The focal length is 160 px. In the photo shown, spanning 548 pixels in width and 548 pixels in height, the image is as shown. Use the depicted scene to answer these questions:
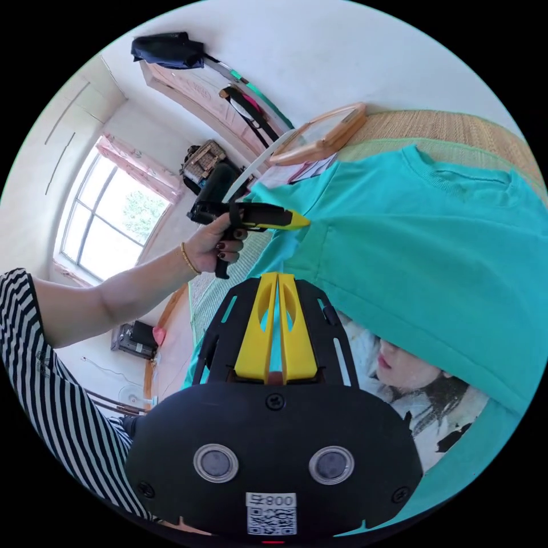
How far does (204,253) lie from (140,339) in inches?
174.98

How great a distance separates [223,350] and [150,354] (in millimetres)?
4901

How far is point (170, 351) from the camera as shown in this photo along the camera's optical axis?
262.3 centimetres

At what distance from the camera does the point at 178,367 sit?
7.038 feet

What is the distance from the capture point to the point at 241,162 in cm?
183.0

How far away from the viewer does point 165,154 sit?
6.385 feet

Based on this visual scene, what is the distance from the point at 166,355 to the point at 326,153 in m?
3.897

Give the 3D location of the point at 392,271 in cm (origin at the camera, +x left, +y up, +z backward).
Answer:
(-14.5, 1.0, -17.1)

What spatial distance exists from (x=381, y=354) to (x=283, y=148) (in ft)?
2.873

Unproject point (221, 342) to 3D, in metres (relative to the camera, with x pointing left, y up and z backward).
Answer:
(0.026, -0.029, -0.069)

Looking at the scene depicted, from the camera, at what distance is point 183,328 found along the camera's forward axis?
2.612 metres

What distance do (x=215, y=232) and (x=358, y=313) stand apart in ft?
0.730

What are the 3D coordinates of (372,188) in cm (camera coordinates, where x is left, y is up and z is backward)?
(-18.5, 17.5, -24.9)

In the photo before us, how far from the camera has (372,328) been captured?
0.530 feet

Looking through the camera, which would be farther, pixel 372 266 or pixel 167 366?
pixel 167 366

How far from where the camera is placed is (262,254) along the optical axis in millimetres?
370

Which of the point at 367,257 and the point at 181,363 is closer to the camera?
the point at 367,257

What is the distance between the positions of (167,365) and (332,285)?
11.871ft

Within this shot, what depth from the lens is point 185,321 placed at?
8.724 ft

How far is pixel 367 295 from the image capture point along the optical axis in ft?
0.599

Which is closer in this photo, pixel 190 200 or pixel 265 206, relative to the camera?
pixel 265 206

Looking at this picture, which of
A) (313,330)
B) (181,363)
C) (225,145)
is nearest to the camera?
(313,330)

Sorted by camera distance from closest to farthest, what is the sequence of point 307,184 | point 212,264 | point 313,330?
point 313,330
point 212,264
point 307,184
